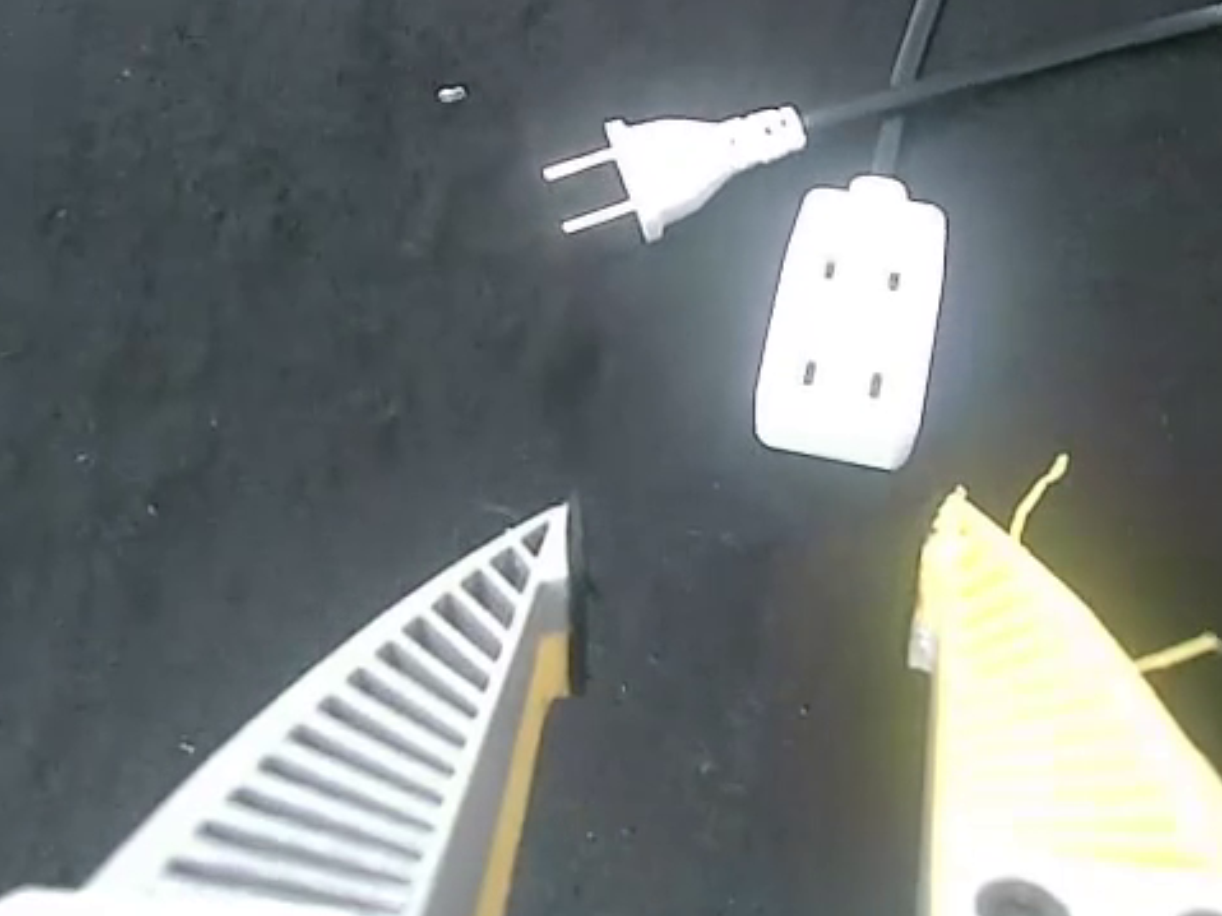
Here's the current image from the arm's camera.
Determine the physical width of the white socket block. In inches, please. 1.2 inches.
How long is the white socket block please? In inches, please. 2.2 inches.
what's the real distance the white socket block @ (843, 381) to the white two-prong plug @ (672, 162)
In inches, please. 2.3 inches.
